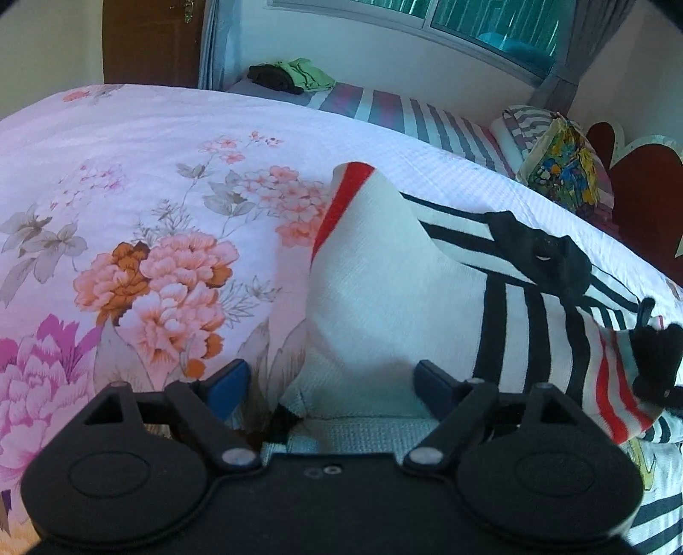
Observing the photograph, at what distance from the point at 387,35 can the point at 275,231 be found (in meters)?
1.697

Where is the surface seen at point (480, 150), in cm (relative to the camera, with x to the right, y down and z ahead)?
(66.4, -61.7, 120.5)

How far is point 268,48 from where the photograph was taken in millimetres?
1350

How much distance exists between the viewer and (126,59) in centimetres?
136.0

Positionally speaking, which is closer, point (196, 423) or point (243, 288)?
point (196, 423)

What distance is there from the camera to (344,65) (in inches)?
55.38

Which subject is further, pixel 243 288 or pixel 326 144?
pixel 326 144

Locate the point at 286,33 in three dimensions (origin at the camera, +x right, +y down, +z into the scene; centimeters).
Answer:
(-24.8, -138.7, 128.9)

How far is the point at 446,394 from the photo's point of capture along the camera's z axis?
108 millimetres

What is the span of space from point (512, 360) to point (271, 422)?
14.9cm

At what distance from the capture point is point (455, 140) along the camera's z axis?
3.950 feet

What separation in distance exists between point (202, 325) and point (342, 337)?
7.7 centimetres

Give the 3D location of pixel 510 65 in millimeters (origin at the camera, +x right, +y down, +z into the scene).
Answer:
(1011, -1269, 1241)

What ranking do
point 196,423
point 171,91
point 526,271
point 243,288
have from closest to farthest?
point 196,423 → point 243,288 → point 526,271 → point 171,91

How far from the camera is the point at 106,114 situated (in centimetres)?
30.2

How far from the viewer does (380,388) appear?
145 mm

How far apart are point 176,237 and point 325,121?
10.47 inches

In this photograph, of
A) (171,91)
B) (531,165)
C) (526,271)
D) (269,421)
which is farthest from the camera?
(531,165)

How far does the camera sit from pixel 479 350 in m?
0.175

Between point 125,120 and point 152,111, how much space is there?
0.040 metres

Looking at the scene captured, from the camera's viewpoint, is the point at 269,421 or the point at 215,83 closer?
the point at 269,421

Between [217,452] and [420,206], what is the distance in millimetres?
257

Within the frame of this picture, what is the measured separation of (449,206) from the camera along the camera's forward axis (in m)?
0.296
